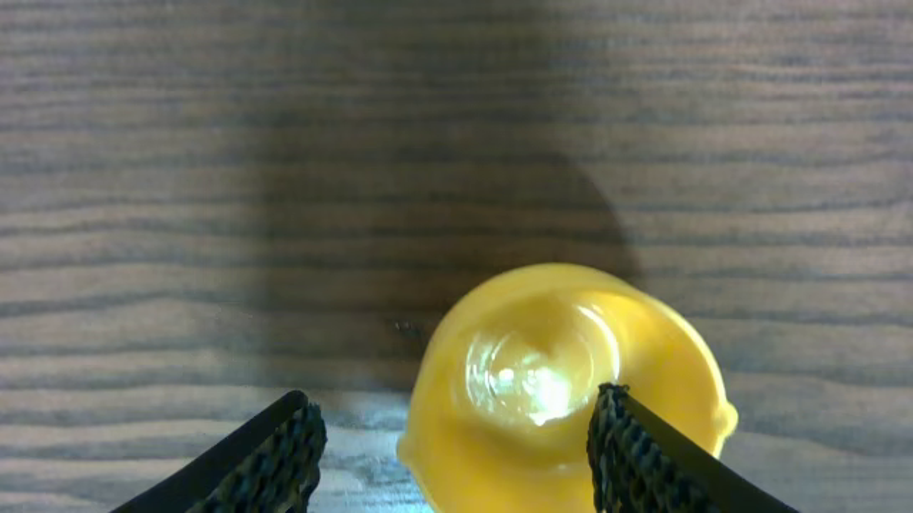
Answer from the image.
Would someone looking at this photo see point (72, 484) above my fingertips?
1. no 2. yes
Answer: 1
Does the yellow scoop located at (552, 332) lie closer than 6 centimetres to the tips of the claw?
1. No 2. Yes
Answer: 2
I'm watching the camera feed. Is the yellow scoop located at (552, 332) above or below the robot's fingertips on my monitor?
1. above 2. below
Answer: 1
